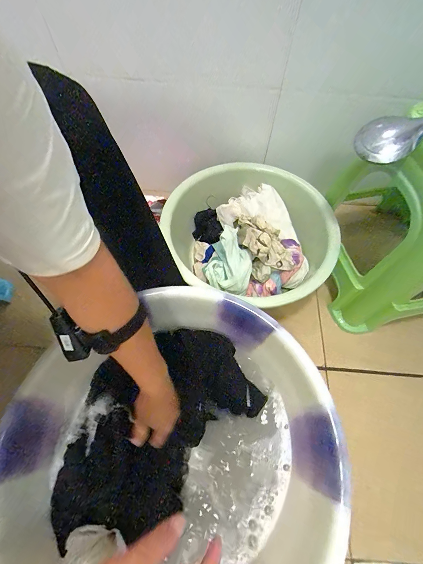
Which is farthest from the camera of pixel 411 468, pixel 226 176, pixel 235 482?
pixel 226 176

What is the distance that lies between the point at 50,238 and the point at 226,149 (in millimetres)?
644

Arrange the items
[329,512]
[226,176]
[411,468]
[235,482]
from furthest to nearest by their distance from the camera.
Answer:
[226,176], [411,468], [235,482], [329,512]

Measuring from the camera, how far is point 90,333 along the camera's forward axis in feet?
1.021

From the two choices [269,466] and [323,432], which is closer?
[323,432]

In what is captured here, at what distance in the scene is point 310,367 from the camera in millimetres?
400

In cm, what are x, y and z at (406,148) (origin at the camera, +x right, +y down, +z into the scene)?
(30.2, -20.6, 40.0)

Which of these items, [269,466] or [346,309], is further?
[346,309]

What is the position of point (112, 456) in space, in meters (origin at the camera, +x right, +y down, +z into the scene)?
(-0.167, 0.294, 0.436)

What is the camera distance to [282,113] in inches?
21.86

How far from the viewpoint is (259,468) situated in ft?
1.410

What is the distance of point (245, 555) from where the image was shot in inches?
15.12

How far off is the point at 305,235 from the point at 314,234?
0.026 meters

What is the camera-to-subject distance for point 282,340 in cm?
42.3

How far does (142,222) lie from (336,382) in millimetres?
499

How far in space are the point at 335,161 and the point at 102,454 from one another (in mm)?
718

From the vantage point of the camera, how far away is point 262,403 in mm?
469

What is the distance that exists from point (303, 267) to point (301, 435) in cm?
31.6

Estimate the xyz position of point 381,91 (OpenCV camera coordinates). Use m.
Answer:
(0.189, -0.211, 0.287)

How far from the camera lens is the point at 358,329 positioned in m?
0.571

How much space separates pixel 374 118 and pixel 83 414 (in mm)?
671

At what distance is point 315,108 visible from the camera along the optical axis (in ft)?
1.423

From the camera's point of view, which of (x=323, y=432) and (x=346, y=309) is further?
(x=346, y=309)
